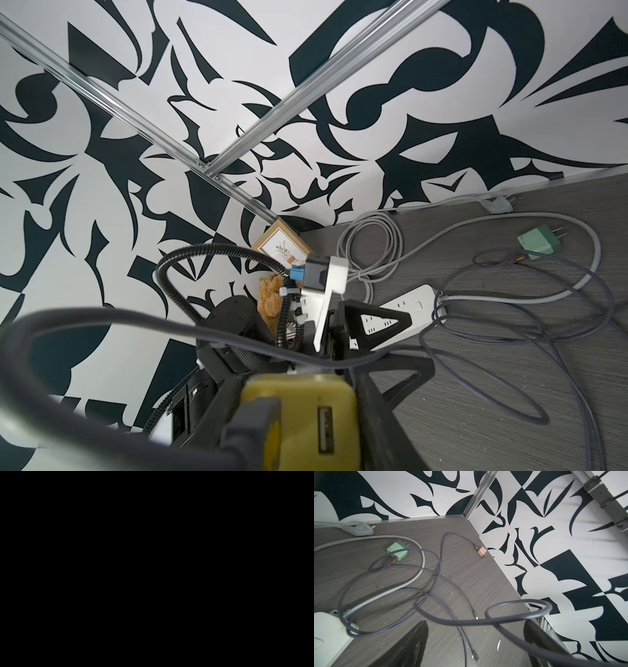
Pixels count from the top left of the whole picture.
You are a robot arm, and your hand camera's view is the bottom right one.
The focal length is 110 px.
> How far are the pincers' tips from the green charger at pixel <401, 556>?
Around 334 mm, I'd say.
